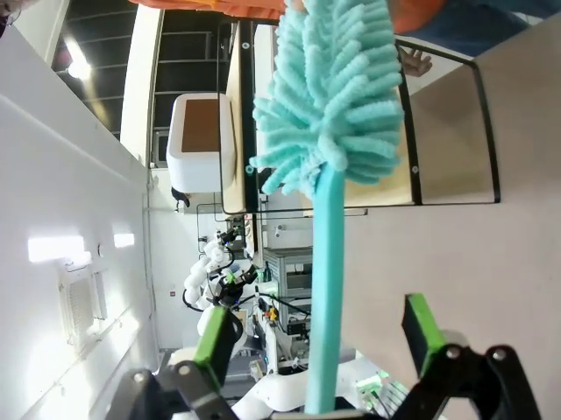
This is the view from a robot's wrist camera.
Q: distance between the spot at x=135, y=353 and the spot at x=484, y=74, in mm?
The spot at x=484, y=74 lies at a distance from the spot at x=135, y=353 of about 5137 mm.
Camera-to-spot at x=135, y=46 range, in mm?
Looking through the camera, the spot at x=135, y=46 is about 4967 mm away.
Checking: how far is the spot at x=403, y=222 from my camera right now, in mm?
The range from the camera to the spot at x=403, y=222 is 580 mm.
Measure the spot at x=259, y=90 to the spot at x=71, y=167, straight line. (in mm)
The vector from the spot at x=259, y=90 to the spot at x=71, y=167 has a length of 3054 mm.
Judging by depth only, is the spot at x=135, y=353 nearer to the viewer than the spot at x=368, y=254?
no
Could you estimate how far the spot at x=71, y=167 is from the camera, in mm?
From where the picture was taken, the spot at x=71, y=167 is about 2631 mm away.
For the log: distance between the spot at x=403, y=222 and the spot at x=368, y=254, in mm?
Going straight from the spot at x=403, y=222 to the spot at x=368, y=254 covers 166 mm.
